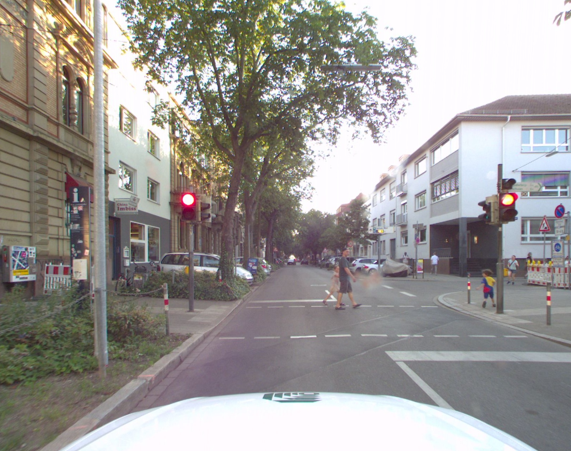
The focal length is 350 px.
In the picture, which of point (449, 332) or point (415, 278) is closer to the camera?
point (449, 332)

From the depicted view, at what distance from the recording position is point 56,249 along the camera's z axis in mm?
12169

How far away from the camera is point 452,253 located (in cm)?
2857

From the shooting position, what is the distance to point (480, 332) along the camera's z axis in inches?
266

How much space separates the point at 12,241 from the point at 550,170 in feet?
96.7

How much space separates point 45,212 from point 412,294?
43.7 ft

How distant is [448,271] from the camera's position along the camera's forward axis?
82.4ft

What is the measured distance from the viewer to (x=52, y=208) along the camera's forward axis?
12104 mm

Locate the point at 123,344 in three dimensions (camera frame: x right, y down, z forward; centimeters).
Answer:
(-259, 189, 540)

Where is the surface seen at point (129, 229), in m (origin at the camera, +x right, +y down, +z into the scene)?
(-8.08, 0.27, 18.04)

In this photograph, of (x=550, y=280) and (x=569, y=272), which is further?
(x=550, y=280)

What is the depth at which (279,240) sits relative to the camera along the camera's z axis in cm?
6163

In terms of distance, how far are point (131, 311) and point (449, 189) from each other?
2492 cm

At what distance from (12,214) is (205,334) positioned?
777 centimetres

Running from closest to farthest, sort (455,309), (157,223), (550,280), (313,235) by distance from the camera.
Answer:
(455,309), (550,280), (157,223), (313,235)

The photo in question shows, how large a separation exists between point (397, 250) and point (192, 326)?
110ft

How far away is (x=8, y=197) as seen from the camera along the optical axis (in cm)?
1023

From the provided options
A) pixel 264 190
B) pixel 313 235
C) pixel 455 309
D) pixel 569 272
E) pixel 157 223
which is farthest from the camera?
pixel 313 235

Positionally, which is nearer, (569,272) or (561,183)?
(569,272)

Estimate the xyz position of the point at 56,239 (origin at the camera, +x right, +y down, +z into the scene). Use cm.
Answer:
(-804, 53, 1220)

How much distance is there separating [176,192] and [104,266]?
20.9 metres

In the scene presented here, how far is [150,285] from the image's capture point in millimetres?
12086

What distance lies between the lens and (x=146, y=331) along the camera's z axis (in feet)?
18.2
